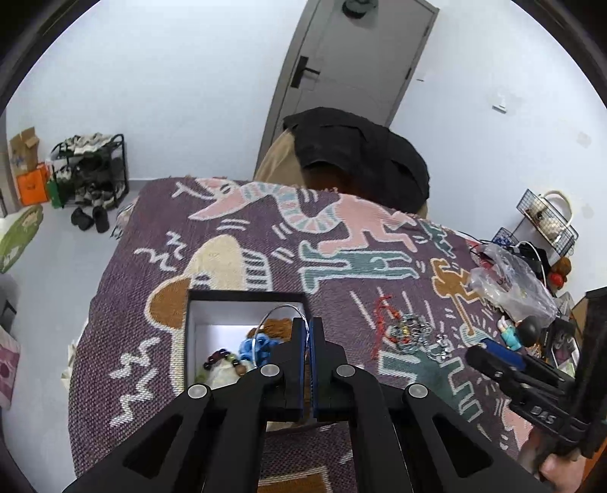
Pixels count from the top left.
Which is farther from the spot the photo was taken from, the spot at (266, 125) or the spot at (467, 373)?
spot at (266, 125)
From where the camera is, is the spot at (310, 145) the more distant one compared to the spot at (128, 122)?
No
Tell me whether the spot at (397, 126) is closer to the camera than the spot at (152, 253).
No
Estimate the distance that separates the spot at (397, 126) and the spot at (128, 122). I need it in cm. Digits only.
191.2
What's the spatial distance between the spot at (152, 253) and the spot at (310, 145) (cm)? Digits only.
44.2
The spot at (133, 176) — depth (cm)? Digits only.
132.9
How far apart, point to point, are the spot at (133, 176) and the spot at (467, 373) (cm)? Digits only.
205.4
